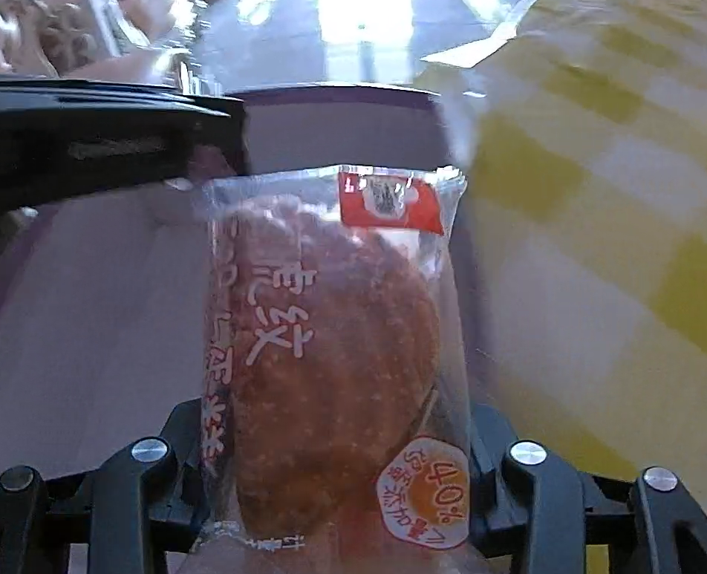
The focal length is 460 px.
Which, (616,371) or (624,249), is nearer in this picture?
(616,371)

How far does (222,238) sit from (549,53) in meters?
0.28

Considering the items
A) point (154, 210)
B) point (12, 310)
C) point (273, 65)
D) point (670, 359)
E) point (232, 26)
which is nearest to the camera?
point (670, 359)

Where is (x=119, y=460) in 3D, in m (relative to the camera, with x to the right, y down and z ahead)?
(-0.042, 0.033, 0.072)

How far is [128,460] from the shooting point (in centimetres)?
7.3

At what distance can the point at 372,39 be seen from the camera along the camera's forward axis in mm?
2009

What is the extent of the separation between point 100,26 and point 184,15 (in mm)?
893

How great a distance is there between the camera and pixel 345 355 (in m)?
0.08

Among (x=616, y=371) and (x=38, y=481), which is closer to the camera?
(x=38, y=481)

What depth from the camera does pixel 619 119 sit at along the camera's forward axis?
218 mm

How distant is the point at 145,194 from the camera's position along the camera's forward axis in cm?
34.2

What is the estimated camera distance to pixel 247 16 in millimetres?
2381

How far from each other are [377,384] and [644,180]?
0.619 feet

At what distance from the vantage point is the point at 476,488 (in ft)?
0.25

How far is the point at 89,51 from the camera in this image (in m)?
1.30

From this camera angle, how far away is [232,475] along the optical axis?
0.07 metres

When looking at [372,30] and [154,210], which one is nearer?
[154,210]

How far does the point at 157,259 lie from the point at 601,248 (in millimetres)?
296

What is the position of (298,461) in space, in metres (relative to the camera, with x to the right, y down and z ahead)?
(-0.009, 0.031, 0.075)

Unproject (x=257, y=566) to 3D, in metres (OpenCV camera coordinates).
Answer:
(-0.016, 0.050, 0.069)

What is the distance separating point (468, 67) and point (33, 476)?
0.29 metres

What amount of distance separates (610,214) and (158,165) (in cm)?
17.9

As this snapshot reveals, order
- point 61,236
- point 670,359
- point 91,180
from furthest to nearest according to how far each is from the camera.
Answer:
point 61,236 → point 670,359 → point 91,180
